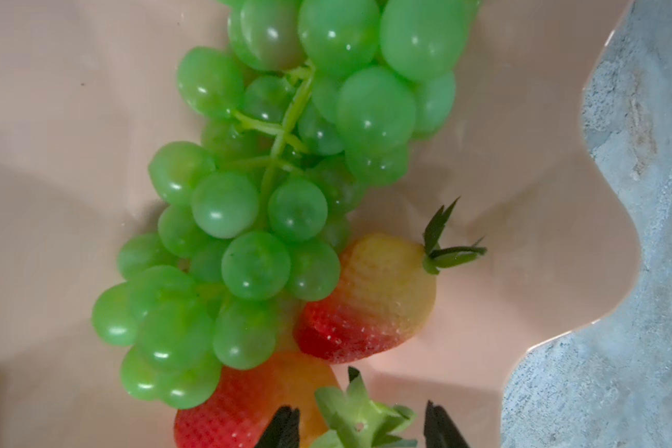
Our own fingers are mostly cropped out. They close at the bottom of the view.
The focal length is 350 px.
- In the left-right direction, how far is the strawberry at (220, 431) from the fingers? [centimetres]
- Best guess: 4.2 centimetres to the left.
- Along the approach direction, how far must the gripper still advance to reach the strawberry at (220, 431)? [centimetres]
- About 0.7 centimetres.
